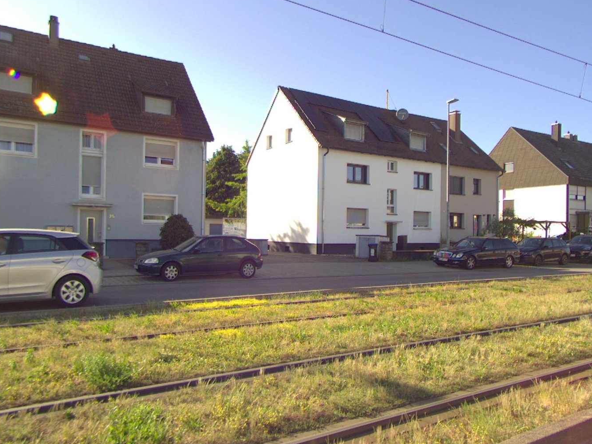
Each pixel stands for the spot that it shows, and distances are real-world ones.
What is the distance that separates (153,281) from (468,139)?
34.8 metres

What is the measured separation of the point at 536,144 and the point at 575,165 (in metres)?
4.42

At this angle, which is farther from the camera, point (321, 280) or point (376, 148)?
point (376, 148)

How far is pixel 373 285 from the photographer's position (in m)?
12.6

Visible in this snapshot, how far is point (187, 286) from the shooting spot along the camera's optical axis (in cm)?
1193

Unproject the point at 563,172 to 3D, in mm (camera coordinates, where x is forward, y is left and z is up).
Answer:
(44329, -25898, 4632)

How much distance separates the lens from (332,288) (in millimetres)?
11834

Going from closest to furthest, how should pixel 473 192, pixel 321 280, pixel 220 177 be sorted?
pixel 321 280
pixel 473 192
pixel 220 177

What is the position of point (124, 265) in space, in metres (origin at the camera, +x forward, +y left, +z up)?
(8.56, 3.46, -0.85)

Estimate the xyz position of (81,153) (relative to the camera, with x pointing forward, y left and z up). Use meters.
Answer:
(20.15, 10.24, 3.16)

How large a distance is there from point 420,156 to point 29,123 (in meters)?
25.2

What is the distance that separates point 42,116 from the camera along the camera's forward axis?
18785 millimetres

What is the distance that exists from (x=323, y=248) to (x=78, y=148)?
15.3 metres

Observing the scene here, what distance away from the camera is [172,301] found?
9206 mm

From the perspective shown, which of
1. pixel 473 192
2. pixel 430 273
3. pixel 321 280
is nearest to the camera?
pixel 321 280

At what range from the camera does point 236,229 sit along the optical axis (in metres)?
18.5

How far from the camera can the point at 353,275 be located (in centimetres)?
1622

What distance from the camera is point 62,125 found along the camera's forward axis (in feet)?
64.2

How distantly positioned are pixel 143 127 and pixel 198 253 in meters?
10.8

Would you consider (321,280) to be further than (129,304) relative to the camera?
Yes

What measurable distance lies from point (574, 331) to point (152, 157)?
79.4 ft

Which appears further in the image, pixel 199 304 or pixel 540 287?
pixel 540 287

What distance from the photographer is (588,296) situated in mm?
10258
